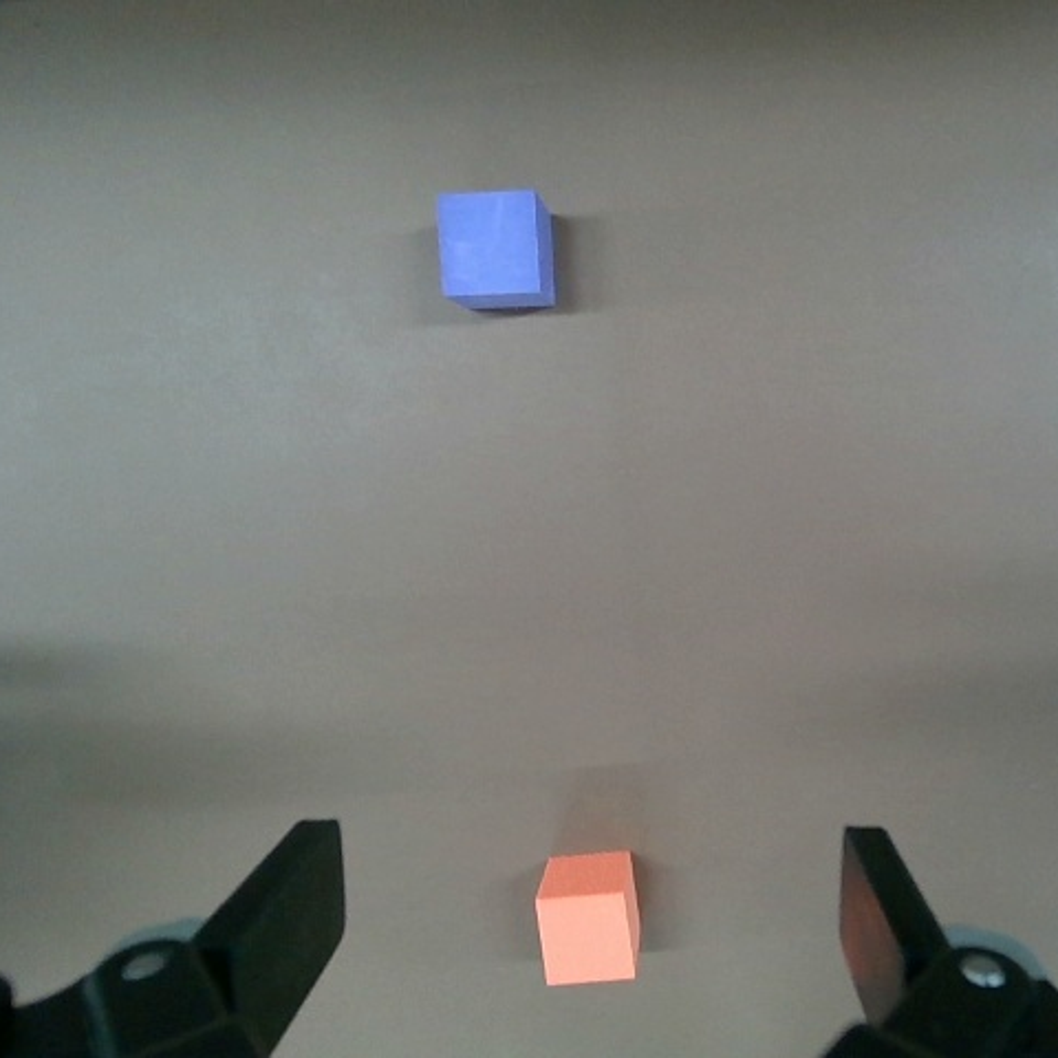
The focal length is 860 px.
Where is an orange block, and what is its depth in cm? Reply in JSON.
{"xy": [589, 918], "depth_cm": 56.9}
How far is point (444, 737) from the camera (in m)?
0.614
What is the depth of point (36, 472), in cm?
59.5
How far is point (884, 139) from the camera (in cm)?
55.2
